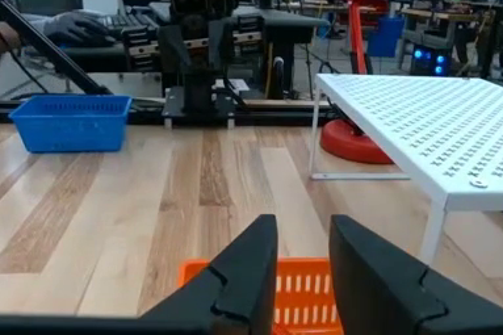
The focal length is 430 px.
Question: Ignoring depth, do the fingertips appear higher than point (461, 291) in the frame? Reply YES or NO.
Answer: YES.

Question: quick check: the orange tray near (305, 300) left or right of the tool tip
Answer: right

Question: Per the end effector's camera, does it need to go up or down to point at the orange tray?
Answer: down

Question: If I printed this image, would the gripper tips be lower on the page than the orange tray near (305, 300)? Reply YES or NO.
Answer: NO.

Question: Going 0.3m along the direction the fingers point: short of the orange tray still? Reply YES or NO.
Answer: NO.

